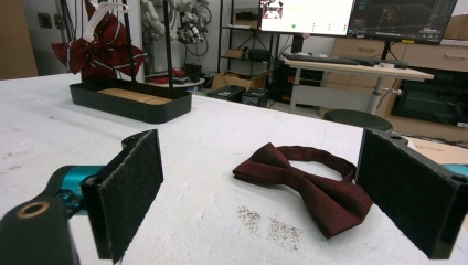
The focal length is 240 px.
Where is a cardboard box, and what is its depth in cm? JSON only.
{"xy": [227, 78], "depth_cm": 271.0}
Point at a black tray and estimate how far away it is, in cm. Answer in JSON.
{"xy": [141, 112], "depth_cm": 35.1}
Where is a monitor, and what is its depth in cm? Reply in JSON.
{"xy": [408, 21], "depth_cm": 146.3}
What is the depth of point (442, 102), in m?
2.05
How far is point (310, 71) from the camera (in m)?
2.56
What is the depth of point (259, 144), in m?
0.31
